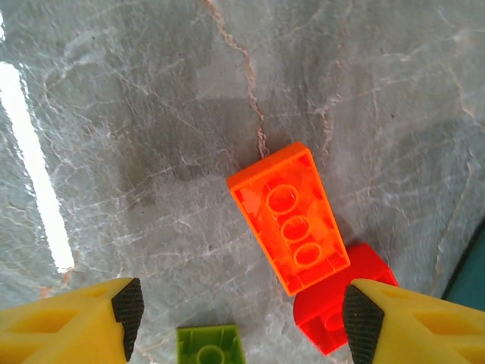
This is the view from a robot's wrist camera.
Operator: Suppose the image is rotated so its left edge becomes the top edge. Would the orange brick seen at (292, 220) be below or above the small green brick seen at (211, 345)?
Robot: below
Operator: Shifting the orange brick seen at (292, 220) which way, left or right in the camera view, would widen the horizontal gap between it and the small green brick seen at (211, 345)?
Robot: right
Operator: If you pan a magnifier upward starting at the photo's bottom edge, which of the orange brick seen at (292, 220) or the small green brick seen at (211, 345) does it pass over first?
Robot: the small green brick
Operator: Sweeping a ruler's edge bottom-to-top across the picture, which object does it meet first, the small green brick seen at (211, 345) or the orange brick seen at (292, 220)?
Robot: the small green brick
